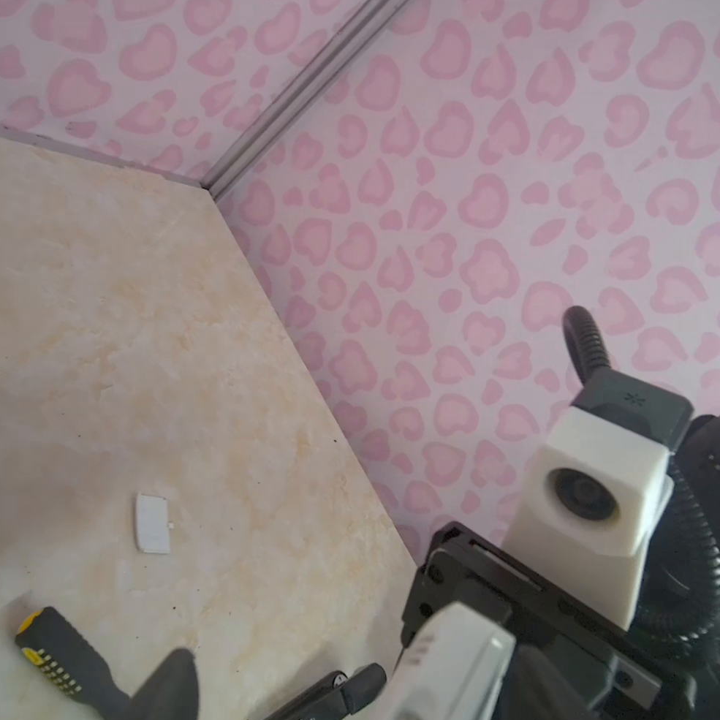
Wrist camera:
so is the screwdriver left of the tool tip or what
yep

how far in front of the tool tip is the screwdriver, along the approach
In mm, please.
about 154 mm

